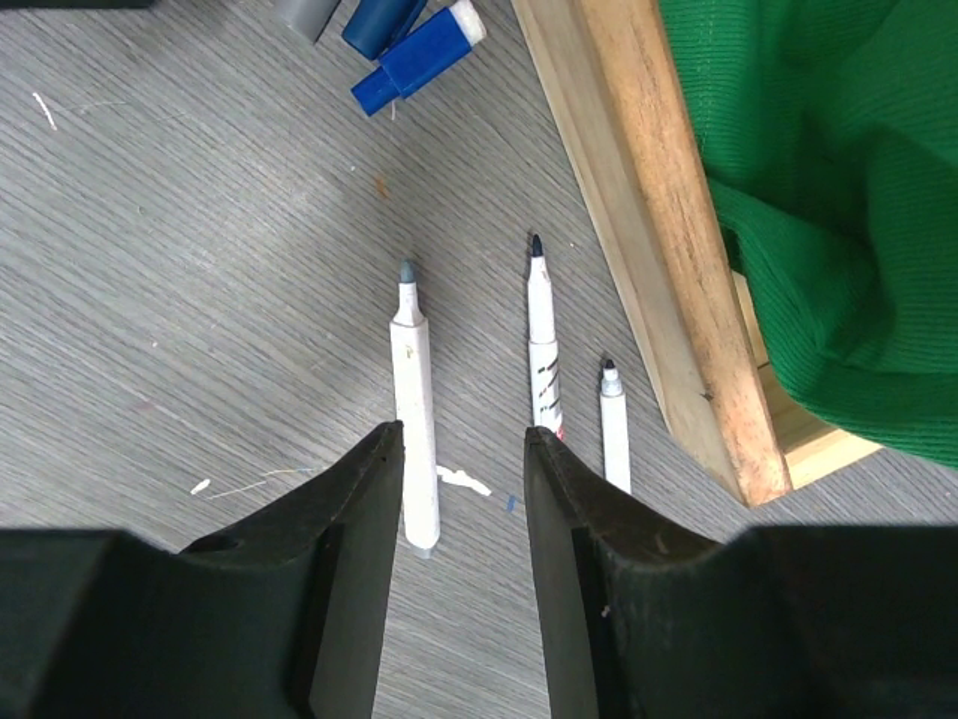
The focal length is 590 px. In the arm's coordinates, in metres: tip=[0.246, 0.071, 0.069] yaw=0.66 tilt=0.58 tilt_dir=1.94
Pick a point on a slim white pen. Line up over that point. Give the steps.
Slim white pen: at (407, 328)
Where the gripper would land: (434, 367)
Offset right in the image: about -0.008 m
Offset up in the image: about 0.015 m
Image right, in the arm's axes = (cos(yaw), sin(yaw)) = (cos(0.66), sin(0.66)) = (0.790, 0.613)
Image up, in the arm's axes = (-sin(yaw), cos(yaw)) = (-0.613, 0.790)
Move = offset right * image right + offset up * image up = -0.008 * (0.790, 0.613) + 0.015 * (-0.613, 0.790) = (-0.016, 0.007) m
Goal = tip + move = (0.246, 0.071) + (-0.016, 0.007) = (0.230, 0.078) m
Distance to move = sqrt((-0.016)^2 + 0.007^2) = 0.017 m
Lined up before the move (within 0.02 m)? 0.017 < 0.02, so yes
